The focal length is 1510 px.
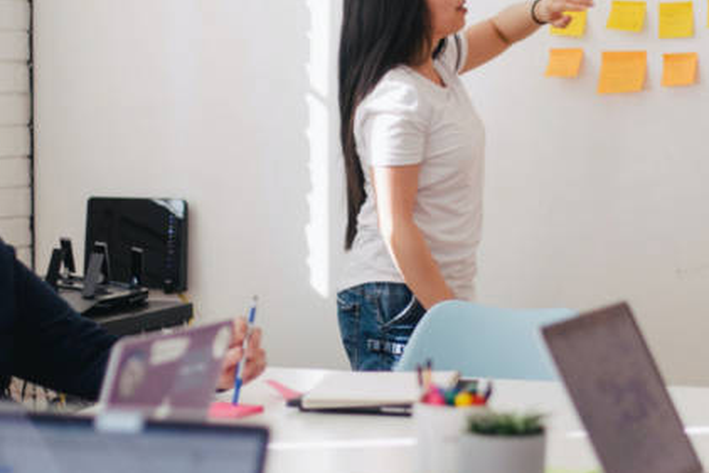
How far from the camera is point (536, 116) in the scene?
3.76 metres

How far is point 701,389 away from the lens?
2523mm

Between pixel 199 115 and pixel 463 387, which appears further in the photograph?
pixel 199 115

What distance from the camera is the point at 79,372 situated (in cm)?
268

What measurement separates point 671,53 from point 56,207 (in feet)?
6.21

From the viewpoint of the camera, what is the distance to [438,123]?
3276mm

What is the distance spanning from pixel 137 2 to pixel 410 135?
55.4 inches

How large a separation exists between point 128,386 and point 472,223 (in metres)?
1.64

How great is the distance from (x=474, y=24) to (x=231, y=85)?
0.81 m

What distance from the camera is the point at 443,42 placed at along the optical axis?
348 cm

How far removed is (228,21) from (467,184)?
44.0 inches

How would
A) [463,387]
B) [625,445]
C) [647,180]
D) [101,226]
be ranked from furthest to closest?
[101,226] > [647,180] > [463,387] > [625,445]

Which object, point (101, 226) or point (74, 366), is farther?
point (101, 226)

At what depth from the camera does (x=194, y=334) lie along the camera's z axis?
1.97 m

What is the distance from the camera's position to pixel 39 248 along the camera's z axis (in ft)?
14.8

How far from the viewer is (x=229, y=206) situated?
421cm

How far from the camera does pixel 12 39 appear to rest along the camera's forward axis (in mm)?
4393

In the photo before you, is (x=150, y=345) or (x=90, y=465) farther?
(x=150, y=345)

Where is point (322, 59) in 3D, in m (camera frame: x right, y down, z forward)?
(-0.09, -0.47, 4.02)

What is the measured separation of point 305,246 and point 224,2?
0.71m

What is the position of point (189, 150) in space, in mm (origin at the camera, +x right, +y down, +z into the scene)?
(-464, -242, 4262)

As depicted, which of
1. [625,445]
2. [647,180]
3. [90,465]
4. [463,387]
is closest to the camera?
[90,465]

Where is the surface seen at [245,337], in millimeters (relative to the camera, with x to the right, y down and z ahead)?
(-174, 160, 2420)
